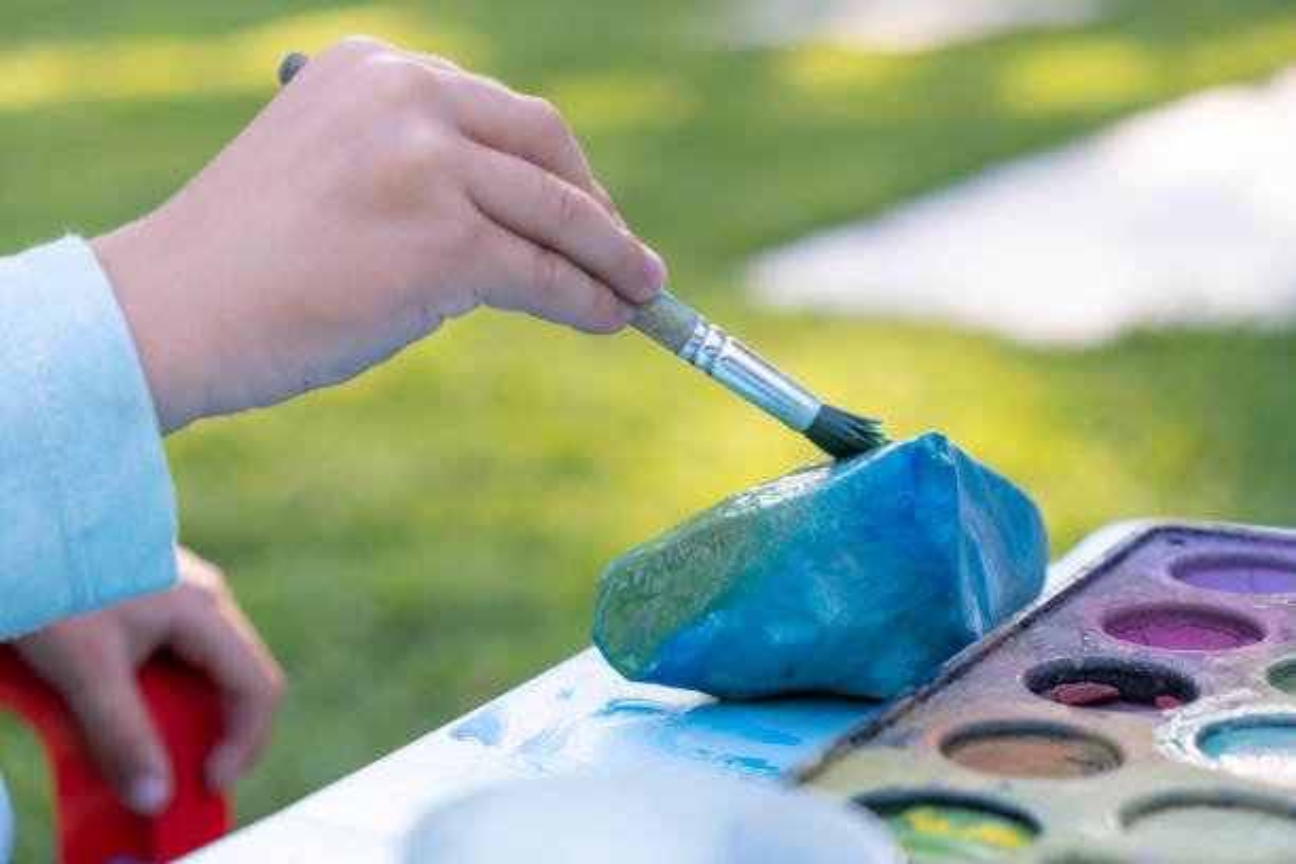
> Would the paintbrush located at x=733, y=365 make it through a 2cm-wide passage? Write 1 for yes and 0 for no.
1
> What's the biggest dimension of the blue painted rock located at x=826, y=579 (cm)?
~9.0cm
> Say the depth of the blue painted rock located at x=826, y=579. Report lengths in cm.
~50.2cm
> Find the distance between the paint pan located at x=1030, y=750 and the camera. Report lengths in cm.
~47.0cm
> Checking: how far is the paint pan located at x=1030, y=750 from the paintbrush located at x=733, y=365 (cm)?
~10.5cm
